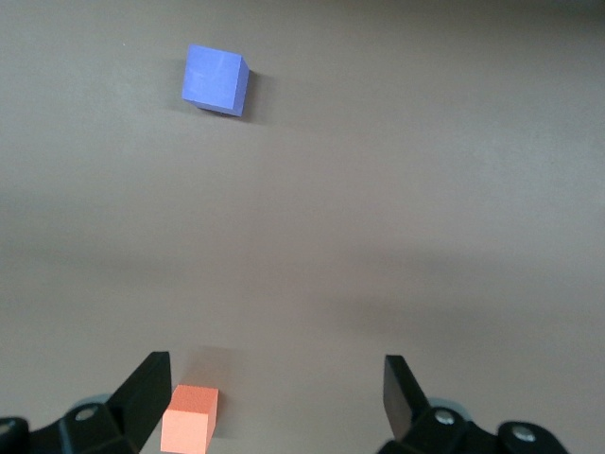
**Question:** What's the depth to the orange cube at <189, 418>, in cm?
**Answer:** Somewhere near 47.9 cm.

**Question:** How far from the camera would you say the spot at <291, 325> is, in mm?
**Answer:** Around 518 mm.

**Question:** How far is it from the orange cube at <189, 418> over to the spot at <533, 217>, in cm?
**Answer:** Straight line: 53.6 cm.

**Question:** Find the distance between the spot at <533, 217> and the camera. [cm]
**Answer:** Roughly 49.6 cm.

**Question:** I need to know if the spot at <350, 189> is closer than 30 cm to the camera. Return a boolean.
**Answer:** false

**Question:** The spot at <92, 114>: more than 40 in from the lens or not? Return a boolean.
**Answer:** false

